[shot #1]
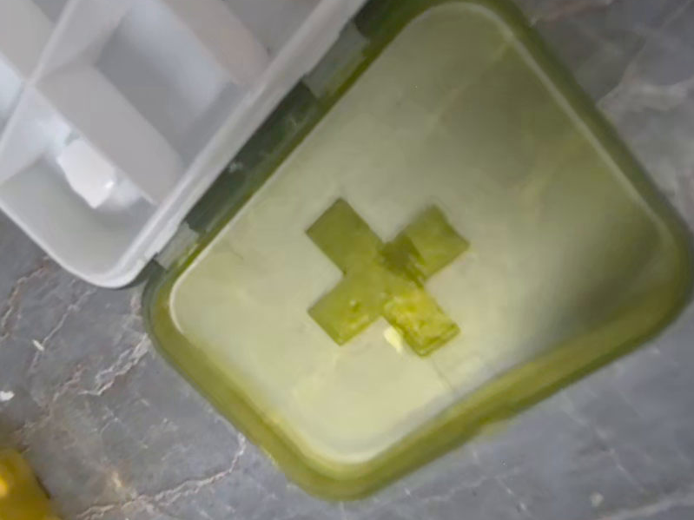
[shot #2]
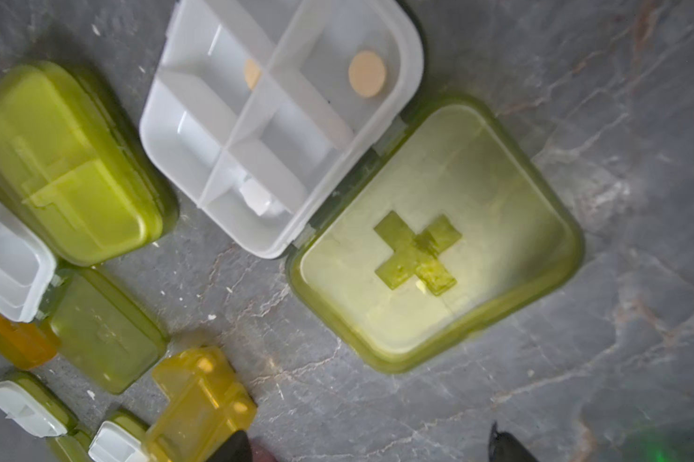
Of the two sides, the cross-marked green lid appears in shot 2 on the right.
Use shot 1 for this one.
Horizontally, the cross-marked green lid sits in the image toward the right.
